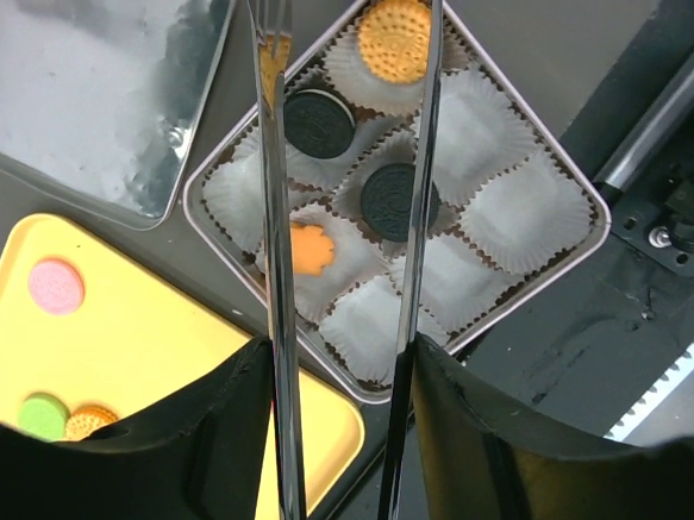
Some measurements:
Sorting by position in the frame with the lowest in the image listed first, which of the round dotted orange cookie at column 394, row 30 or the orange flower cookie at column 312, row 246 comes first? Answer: the orange flower cookie
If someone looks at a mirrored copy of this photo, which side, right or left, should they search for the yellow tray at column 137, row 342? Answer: right
